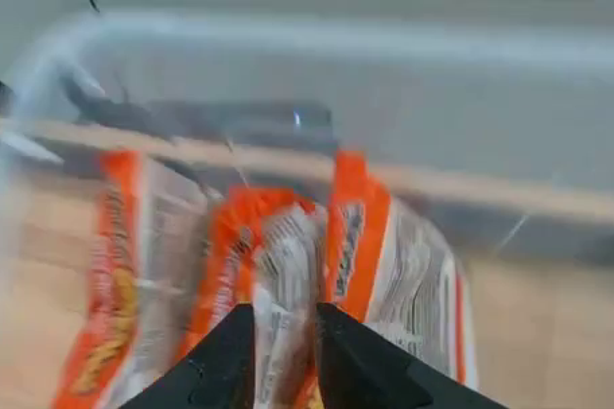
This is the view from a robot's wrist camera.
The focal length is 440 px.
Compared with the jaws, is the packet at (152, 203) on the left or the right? left
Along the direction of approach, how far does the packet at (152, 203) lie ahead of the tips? 3.1 in
